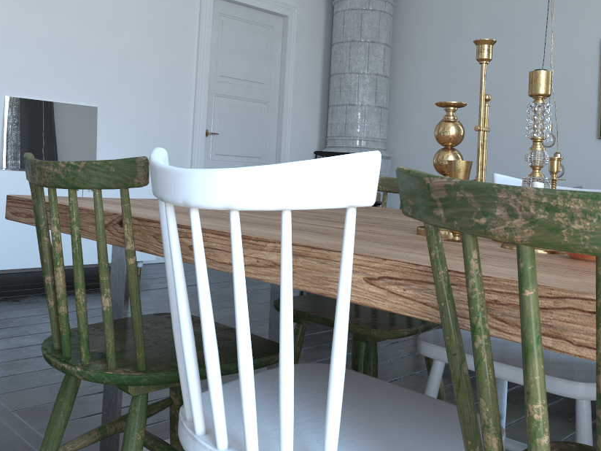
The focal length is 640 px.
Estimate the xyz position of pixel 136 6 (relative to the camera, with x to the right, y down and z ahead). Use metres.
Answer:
(-1.33, -1.76, 5.00)

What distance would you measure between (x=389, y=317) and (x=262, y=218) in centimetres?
56

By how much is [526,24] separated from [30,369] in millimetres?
4867

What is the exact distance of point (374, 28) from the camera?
20.2 ft

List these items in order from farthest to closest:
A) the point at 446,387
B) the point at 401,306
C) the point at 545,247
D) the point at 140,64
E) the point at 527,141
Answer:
the point at 527,141 > the point at 140,64 > the point at 446,387 > the point at 401,306 > the point at 545,247

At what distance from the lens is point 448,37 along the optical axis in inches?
240

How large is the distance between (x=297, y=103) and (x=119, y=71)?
78.4 inches

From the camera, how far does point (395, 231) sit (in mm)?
1229

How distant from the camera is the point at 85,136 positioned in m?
4.80

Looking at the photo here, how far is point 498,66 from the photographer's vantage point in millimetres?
5750

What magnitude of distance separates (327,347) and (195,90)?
3.11 metres

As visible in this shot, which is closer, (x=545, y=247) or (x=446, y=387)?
(x=545, y=247)

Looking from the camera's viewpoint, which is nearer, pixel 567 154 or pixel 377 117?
pixel 567 154

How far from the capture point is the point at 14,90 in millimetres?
4423

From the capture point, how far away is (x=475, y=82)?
5.92 m

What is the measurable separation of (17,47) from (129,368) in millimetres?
3922

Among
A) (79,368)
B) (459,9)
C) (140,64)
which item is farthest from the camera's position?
(459,9)

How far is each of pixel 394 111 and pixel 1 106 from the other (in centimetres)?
380

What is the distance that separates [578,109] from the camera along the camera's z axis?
527 cm

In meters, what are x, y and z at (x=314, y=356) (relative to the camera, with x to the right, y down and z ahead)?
(0.06, 0.58, 2.95)

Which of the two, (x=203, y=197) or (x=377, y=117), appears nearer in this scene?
(x=203, y=197)

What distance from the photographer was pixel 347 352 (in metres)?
3.04

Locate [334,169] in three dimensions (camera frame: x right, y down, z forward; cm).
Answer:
(4, -6, 72)
